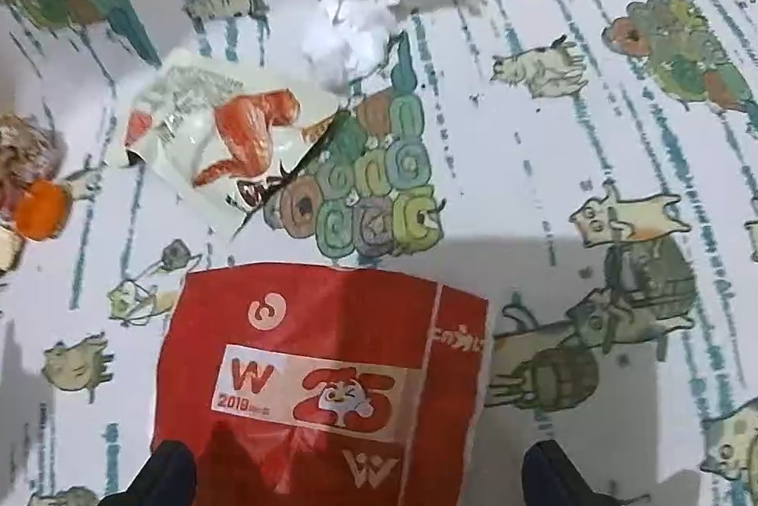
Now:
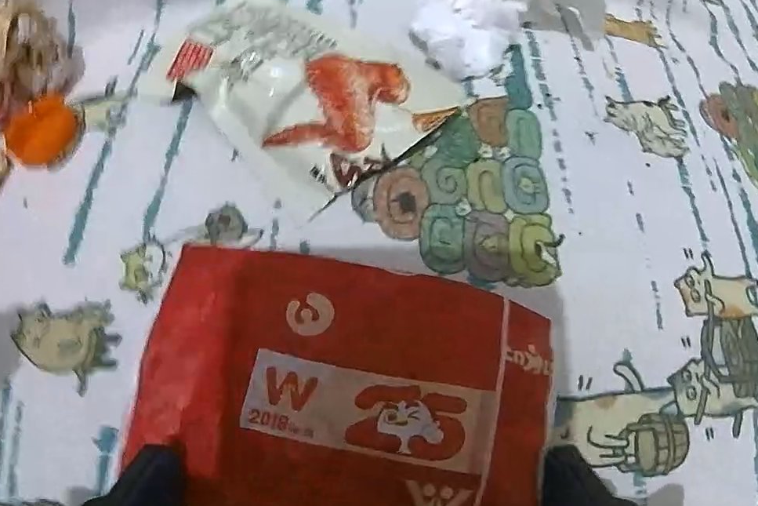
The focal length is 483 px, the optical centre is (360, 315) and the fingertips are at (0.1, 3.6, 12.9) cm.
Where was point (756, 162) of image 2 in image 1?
[674, 74]
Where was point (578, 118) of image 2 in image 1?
[463, 86]
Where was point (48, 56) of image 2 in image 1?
[32, 150]
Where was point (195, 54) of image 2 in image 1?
[140, 121]
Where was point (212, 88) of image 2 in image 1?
[151, 148]
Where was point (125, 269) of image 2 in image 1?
[111, 304]
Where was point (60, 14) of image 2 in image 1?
[37, 111]
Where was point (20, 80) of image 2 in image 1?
[15, 174]
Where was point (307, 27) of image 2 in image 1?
[219, 76]
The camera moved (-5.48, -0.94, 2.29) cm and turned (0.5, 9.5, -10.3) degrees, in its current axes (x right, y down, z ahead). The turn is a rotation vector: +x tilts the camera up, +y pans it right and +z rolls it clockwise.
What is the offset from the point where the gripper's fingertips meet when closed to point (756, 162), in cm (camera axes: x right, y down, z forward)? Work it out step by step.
Same point in image 1: (674, 74)
Lens distortion: too large to triangulate
Estimated depth ≈ 15.2 cm
Right of the camera ≈ 17.6 cm
Down from the camera ≈ -6.8 cm
Offset = (right, down, depth) - fingertips = (17.6, -6.8, 15.2) - (0.1, 3.6, 12.9) = (17.5, -10.4, 2.3) cm
Between the fingers? no
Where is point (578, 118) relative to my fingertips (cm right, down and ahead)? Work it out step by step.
Same point in image 1: (463, 86)
Lens distortion: too large to triangulate
Estimated depth ≈ 15.7 cm
Right of the camera ≈ 8.2 cm
Down from the camera ≈ -7.4 cm
Offset = (right, down, depth) - fingertips = (8.2, -7.4, 15.7) - (0.1, 3.6, 12.9) = (8.1, -11.0, 2.8) cm
Between the fingers? no
